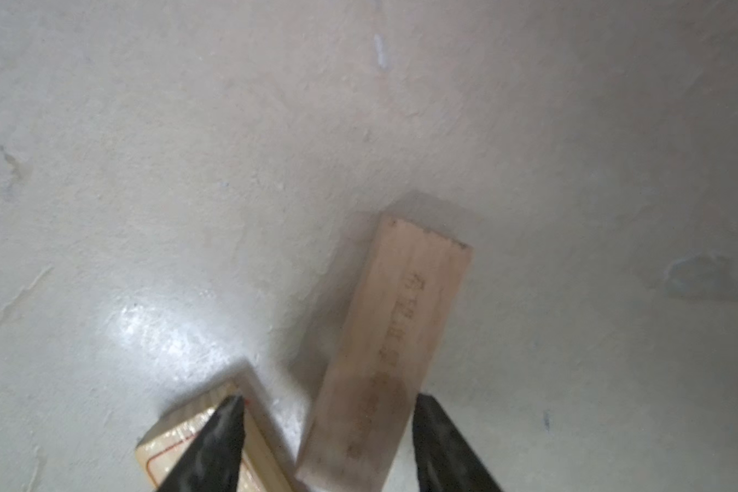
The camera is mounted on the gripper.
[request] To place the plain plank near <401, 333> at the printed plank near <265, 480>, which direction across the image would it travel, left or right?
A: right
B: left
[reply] B
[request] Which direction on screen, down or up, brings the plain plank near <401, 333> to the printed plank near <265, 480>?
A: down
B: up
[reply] A
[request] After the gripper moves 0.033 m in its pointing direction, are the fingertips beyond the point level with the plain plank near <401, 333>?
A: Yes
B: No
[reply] A
